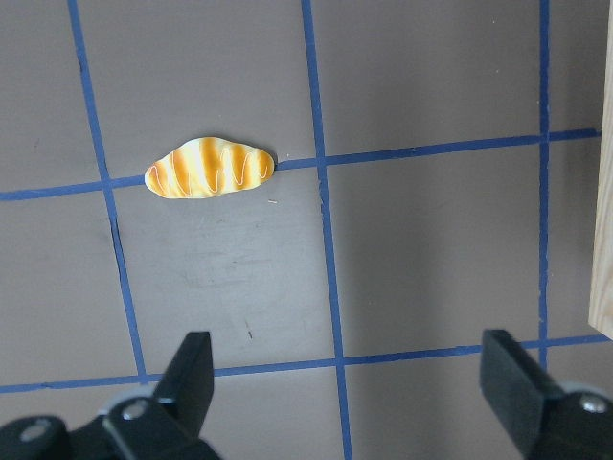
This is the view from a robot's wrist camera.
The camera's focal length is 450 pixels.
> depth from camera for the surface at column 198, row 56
18.4 inches.
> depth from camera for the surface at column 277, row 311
20.7 inches.
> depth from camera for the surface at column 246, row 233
20.0 inches.
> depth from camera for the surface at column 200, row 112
18.9 inches.
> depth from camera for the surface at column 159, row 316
20.9 inches.
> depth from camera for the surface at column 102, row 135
19.2 inches.
